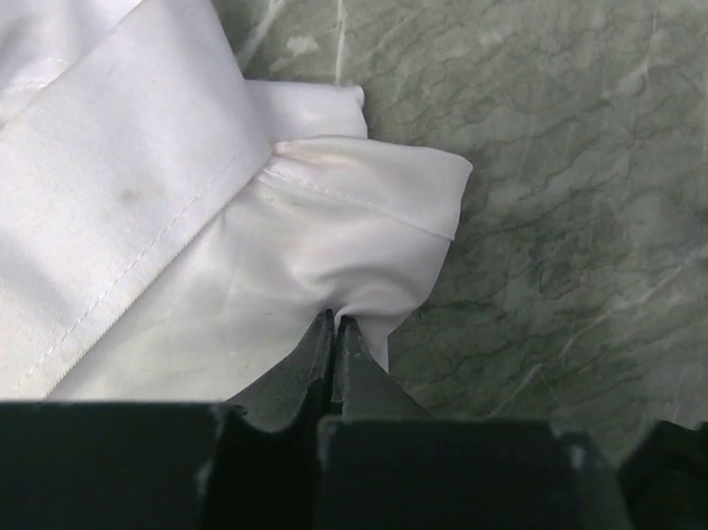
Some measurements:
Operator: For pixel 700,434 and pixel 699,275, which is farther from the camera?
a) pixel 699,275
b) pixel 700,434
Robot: a)
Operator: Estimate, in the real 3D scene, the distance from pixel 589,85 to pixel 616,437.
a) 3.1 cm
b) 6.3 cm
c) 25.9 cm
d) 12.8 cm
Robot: d)
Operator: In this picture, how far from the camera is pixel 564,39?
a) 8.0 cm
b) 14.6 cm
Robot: b)
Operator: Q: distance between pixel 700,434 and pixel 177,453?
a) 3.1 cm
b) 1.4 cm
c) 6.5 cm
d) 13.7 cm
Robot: d)
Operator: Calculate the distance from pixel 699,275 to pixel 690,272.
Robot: 0.4 cm
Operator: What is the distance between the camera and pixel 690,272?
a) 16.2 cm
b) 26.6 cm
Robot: a)
